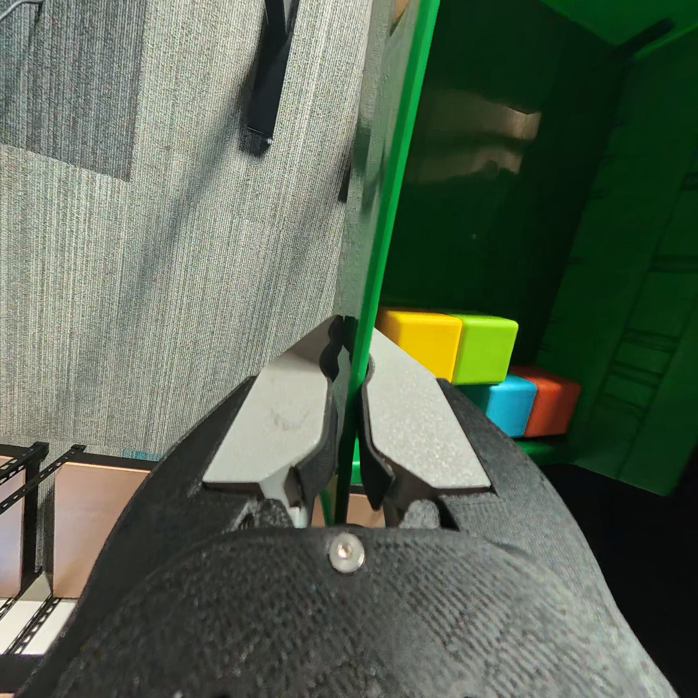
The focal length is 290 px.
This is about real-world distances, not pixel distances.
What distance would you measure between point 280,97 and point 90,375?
3.609 feet

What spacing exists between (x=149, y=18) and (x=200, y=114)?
0.235 m

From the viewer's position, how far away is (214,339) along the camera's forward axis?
104.2 centimetres

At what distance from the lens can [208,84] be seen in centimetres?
84.4

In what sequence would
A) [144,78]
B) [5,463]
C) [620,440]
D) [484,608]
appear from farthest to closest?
[5,463] > [144,78] > [620,440] > [484,608]

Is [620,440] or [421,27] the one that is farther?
[620,440]

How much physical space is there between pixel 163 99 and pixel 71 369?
0.905 metres

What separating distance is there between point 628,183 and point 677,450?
0.556ft

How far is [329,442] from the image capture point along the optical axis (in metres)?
0.078

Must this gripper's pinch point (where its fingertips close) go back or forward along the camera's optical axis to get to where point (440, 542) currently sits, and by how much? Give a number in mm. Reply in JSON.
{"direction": "back", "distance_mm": 101}

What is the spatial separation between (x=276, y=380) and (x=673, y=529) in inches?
10.38

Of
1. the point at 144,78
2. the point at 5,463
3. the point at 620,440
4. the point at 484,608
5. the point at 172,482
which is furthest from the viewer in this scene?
the point at 5,463

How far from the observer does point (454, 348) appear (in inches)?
6.38

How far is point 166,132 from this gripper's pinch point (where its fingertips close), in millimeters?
1085

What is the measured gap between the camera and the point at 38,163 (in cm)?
83.8

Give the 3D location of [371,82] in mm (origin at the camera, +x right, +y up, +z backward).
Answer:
(10, 124, -137)

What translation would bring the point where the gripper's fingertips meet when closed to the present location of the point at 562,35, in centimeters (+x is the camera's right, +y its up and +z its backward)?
(12.3, 16.5, -1.6)

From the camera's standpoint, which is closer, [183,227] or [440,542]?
[440,542]

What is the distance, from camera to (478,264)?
0.641 feet

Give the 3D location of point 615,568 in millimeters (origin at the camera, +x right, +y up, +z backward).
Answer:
(187, -154, -206)

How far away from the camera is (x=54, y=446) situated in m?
1.062

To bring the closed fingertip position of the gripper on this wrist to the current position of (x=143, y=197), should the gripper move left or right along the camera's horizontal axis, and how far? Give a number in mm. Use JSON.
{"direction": "left", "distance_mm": 628}

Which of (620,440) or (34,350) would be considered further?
(34,350)

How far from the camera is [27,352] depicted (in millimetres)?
966

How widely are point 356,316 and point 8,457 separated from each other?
1.456m

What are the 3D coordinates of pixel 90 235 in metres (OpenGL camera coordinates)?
(-0.798, 0.349, -0.904)

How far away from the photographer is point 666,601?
0.577ft
